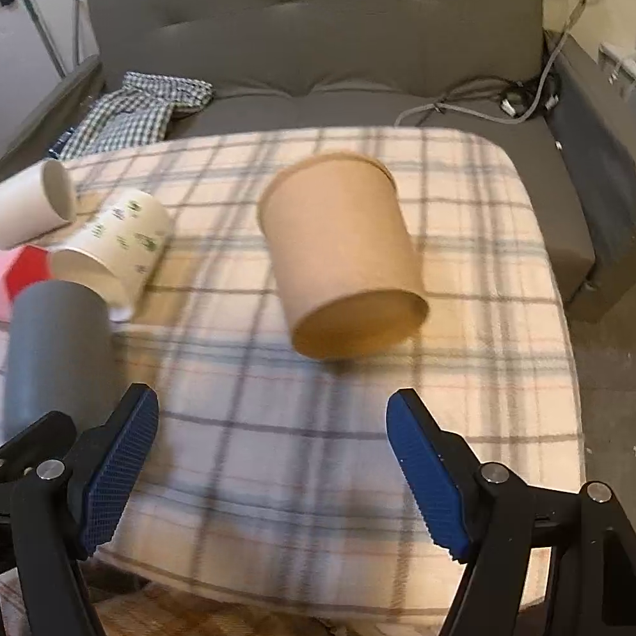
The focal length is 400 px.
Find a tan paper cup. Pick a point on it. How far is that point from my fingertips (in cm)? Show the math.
Where the fingertips would meet: pixel (276, 396), depth ≈ 12.9 cm
Tan paper cup: pixel (340, 256), depth ≈ 17.6 cm
Forward = object depth - fingertip depth = 17.6 - 12.9 = 4.7 cm
Right of the fingertips ≈ 2.9 cm
Down from the fingertips ≈ -5.1 cm
Distance = sqrt(forward^2 + right^2 + down^2) = sqrt(4.7^2 + 2.9^2 + (-5.1)^2) = 7.5 cm
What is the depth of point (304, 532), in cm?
16.8
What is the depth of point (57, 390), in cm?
17.7
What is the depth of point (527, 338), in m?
0.20
